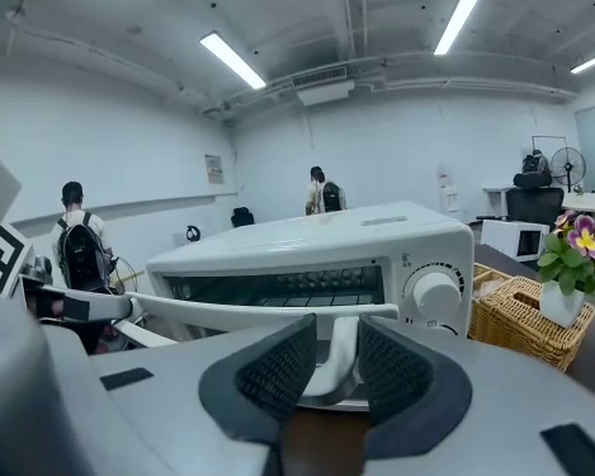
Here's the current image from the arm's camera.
the toaster oven at (x=350, y=240) depth estimate ... 0.5 ft
